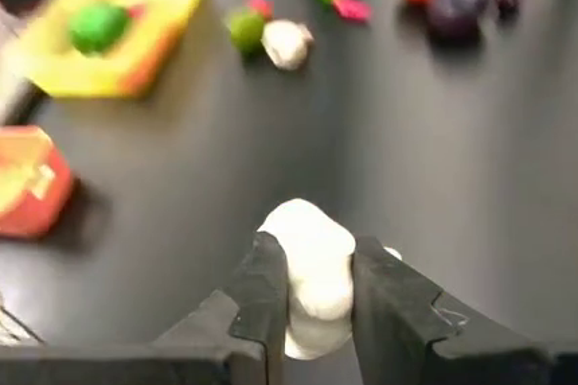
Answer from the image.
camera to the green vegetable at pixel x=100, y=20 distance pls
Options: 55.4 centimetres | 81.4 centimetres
55.4 centimetres

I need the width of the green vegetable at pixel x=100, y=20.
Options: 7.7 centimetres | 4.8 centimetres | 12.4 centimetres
7.7 centimetres

